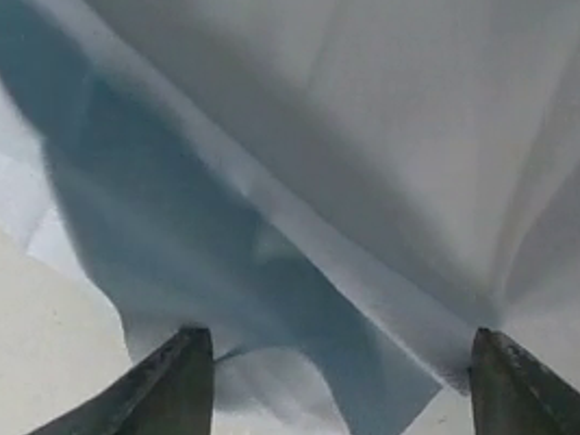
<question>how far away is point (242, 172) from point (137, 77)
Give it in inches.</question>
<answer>approx 1.0 inches</answer>
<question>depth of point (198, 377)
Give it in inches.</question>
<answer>Maybe 4.7 inches.</answer>
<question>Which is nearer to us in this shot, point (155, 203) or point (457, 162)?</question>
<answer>The nearer one is point (457, 162).</answer>
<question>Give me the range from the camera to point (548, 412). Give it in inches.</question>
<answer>Close to 3.9 inches.</answer>
